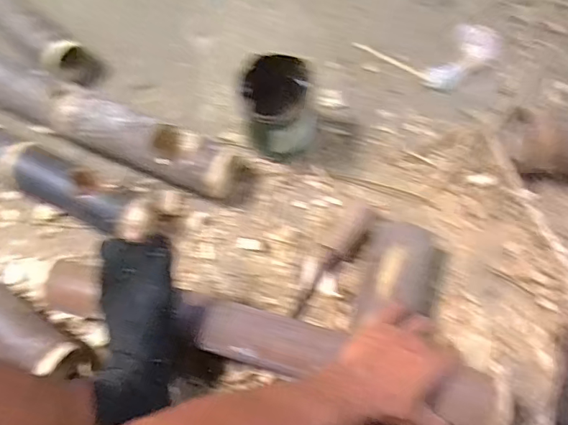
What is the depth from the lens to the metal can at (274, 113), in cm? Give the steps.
Edge pixels: (278, 54), (278, 159)
True size across the line of sight ≈ 14.4 cm
Size in the image = 159 − 54 = 105 px
Focal length ≈ 470 px
Distance from the camera = focal length × true size / size in the image = 470 × 14.4 / 105 = 64.5 cm
